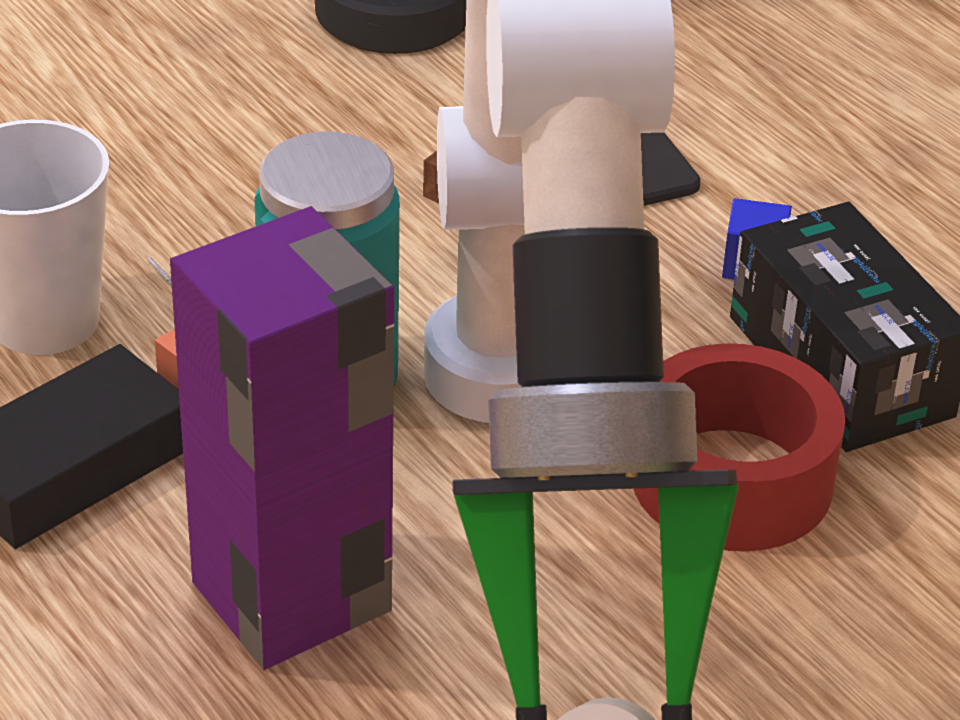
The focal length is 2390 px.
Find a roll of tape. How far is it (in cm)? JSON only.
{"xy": [773, 414], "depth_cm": 124.1}
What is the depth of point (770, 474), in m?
1.162
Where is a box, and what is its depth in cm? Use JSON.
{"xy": [83, 441], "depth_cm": 118.8}
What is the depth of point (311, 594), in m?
1.107
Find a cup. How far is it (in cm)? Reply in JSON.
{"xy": [52, 238], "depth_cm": 122.8}
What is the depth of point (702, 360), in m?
1.226
